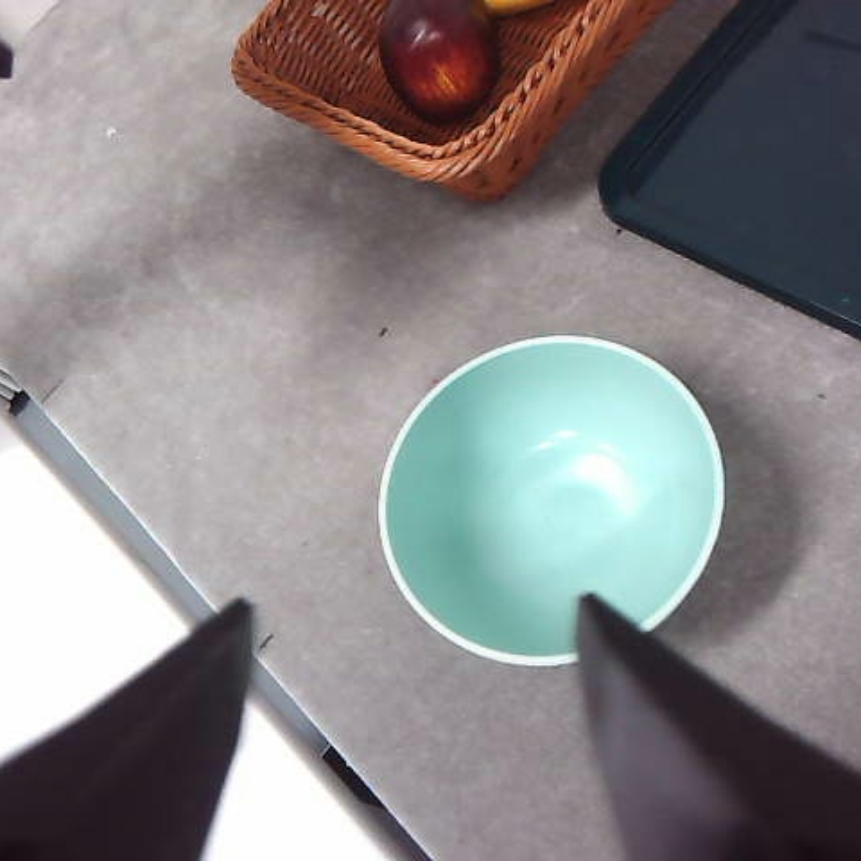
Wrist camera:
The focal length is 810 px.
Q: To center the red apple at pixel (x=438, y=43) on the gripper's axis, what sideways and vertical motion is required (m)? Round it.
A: Right by 0.01 m / up by 0.10 m
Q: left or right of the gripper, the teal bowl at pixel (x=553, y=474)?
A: Right
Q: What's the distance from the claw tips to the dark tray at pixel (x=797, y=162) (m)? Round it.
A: Roughly 0.32 m
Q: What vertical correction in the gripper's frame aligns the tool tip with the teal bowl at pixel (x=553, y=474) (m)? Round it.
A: Down by 0.07 m
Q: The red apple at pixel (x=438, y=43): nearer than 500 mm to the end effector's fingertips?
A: Yes
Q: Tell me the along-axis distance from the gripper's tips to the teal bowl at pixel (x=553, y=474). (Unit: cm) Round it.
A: Roughly 20 cm
